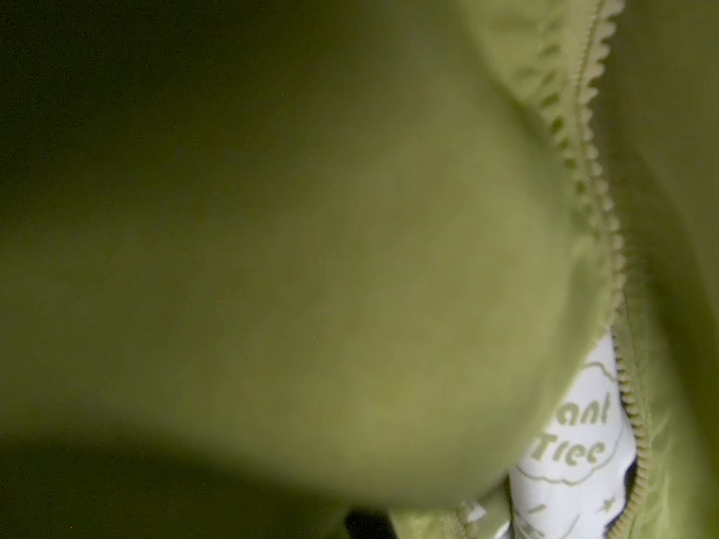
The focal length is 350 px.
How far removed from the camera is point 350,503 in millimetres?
75

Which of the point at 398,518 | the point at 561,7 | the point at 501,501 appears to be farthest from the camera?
the point at 501,501

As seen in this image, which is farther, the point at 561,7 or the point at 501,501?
the point at 501,501

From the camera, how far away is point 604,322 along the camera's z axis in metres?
0.09

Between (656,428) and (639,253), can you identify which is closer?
(639,253)

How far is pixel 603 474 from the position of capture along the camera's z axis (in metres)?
0.10

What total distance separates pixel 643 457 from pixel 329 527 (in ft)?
0.31

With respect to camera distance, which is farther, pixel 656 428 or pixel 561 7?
pixel 656 428

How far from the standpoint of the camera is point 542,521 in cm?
10.2

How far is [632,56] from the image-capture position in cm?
6.7

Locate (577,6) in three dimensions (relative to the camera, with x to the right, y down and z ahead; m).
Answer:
(0.037, -0.042, 0.063)

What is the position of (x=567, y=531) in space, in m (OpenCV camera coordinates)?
(0.058, 0.069, 0.105)

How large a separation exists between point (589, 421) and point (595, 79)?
76mm

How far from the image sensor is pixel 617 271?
88mm

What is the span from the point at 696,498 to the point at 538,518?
0.06m

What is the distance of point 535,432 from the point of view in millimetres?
92

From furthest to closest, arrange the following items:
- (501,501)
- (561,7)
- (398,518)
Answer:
(501,501) > (398,518) > (561,7)

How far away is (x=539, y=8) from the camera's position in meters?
0.06

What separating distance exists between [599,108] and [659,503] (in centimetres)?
11.6

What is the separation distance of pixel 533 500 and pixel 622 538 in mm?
44

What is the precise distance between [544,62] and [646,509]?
0.416 ft

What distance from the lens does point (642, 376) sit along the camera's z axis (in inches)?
3.96

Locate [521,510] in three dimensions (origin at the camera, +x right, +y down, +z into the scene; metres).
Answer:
(0.043, 0.061, 0.101)
